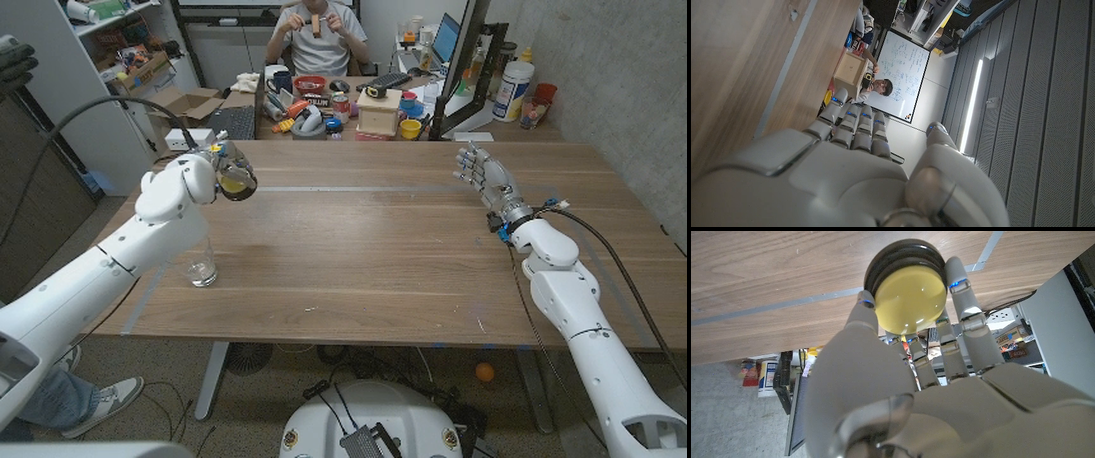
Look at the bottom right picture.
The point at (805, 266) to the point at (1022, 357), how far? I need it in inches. Roughly 87.7 inches.
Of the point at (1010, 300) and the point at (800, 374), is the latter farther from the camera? Yep.
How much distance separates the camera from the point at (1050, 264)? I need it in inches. Roughly 11.9 inches.
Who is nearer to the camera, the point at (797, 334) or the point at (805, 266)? The point at (805, 266).
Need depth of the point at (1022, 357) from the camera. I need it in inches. Roughly 65.8 inches.
